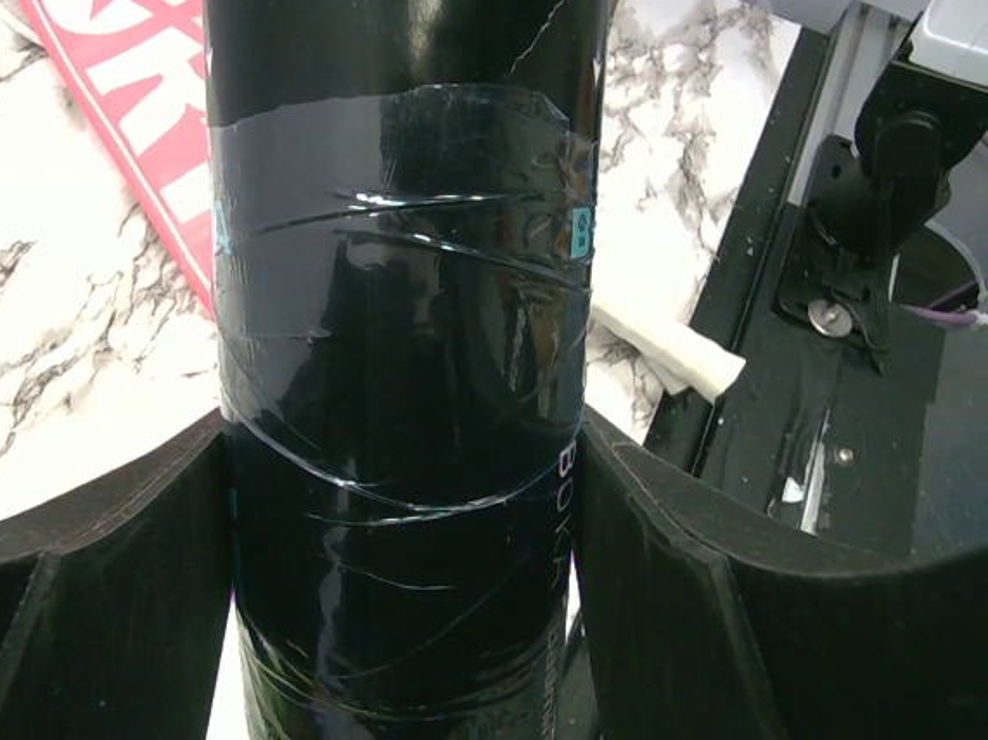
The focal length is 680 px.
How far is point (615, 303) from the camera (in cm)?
40.0
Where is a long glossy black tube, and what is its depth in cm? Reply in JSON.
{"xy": [405, 92], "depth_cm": 8.8}
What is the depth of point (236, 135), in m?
0.099
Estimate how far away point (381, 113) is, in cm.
8.9
